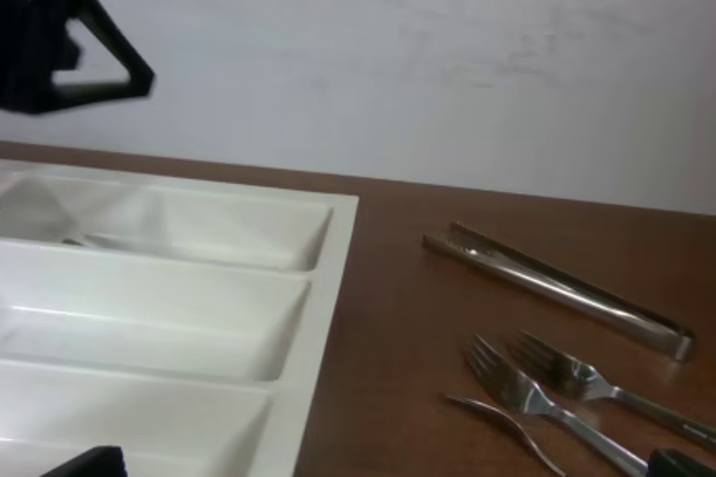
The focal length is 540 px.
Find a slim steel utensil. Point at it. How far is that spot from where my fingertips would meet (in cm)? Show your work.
Where the fingertips would meet: pixel (378, 475), depth ≈ 9.5 cm
Slim steel utensil: pixel (468, 245), depth ≈ 48.7 cm
Forward = object depth − fingertip depth = 48.7 − 9.5 = 39.2 cm
Right of the fingertips ≈ 8.0 cm
Down from the fingertips ≈ -6.4 cm
Distance = √(forward² + right² + down²) = √(39.2² + 8.0² + (-6.4)²) = 40.5 cm
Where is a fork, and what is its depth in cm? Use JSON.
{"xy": [577, 380], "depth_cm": 34.0}
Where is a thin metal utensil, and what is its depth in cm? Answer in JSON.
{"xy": [474, 404], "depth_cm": 32.5}
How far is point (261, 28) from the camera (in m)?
0.537
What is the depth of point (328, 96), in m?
0.569
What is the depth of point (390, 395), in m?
0.330
